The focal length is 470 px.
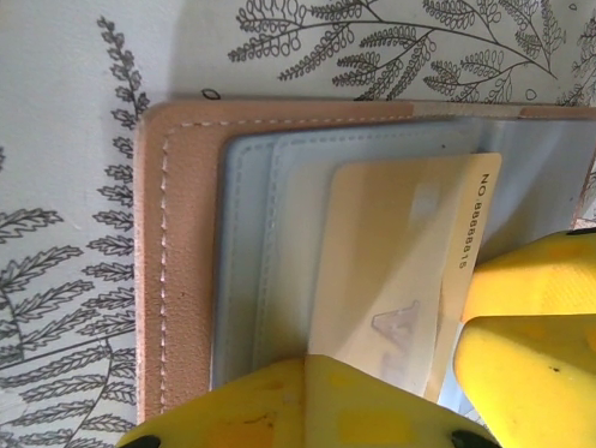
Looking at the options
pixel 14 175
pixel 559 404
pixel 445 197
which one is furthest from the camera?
pixel 445 197

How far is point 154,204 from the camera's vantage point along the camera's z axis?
6.7cm

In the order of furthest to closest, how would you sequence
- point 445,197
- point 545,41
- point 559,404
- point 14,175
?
point 545,41
point 445,197
point 559,404
point 14,175

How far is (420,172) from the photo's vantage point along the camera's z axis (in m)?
0.10

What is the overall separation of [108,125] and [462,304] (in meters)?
0.10

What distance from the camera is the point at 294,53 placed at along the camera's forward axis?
8.0 centimetres

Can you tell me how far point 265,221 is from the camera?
7.7 cm

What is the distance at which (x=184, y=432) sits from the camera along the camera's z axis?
2.59 inches

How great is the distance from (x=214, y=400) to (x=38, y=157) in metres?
0.04

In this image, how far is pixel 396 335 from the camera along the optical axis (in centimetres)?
11.3

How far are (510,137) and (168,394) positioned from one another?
0.10m

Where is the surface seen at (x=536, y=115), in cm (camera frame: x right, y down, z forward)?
(6.7, -3.0, 12.9)

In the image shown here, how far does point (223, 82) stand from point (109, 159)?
0.070 feet

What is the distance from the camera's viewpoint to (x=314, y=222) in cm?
8.4

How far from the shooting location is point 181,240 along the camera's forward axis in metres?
0.07

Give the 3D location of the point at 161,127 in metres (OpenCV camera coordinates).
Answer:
(-0.019, -0.013, 0.063)

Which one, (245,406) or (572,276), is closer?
(245,406)

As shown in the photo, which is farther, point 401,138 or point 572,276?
point 572,276

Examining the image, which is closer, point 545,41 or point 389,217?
point 389,217

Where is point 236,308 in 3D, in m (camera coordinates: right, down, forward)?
(-0.010, 0.014, 0.080)

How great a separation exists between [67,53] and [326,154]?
0.137 ft

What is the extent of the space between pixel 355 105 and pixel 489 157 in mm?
43

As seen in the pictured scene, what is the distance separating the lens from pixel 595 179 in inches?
7.33
